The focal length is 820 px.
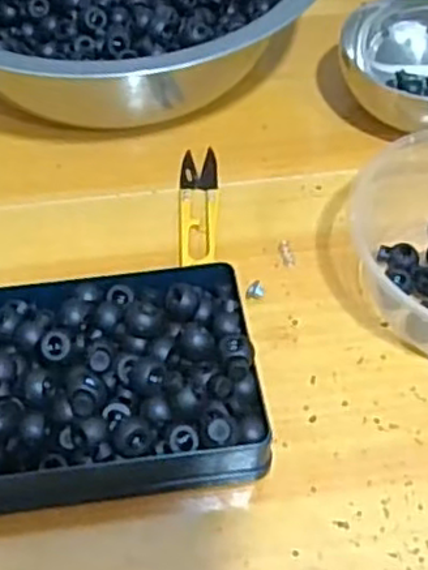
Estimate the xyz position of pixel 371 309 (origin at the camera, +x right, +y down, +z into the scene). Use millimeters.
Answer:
(84, 13, 446)

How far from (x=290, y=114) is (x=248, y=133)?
3.5cm

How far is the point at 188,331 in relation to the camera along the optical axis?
1.289 feet

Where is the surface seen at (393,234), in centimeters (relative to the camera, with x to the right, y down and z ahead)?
(10.3, -3.0, 47.3)

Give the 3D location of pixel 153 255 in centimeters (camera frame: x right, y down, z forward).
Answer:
(-3.5, -1.7, 46.2)

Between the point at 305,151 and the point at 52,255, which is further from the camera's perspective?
the point at 305,151

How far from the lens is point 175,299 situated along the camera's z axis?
407 mm

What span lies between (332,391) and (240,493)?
2.82 inches

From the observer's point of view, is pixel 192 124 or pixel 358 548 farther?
pixel 192 124

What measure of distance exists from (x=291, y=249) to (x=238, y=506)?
15.5 centimetres

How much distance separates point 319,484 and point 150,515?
80 mm

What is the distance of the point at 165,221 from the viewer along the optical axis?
1.578 feet

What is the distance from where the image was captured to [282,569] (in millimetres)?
368

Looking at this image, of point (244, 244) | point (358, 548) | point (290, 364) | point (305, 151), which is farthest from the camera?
point (305, 151)

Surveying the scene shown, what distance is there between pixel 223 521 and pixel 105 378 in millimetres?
84

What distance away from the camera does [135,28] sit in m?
0.466

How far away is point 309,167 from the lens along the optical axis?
0.520 meters

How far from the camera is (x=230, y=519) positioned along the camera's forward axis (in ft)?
1.254

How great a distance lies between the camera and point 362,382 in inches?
16.75

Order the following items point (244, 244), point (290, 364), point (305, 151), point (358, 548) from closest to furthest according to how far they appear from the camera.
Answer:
point (358, 548)
point (290, 364)
point (244, 244)
point (305, 151)

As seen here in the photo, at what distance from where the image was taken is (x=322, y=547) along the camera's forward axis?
0.374 meters

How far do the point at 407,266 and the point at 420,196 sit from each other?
0.066m
